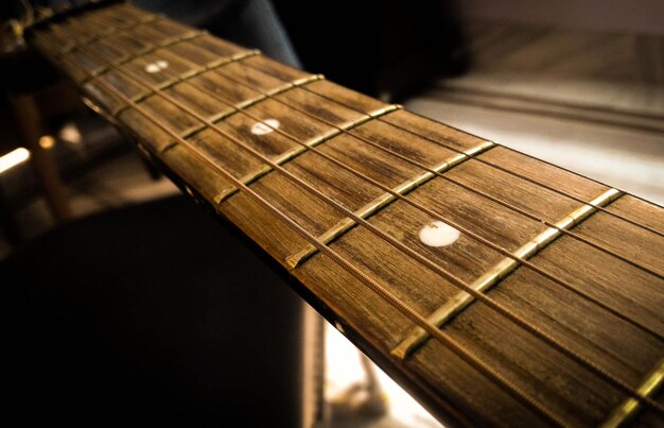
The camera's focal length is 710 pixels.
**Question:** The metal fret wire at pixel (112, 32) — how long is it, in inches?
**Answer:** 1.5 in

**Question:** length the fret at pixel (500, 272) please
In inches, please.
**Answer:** 1.7 in

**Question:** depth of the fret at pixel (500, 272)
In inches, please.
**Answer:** 4.5 in

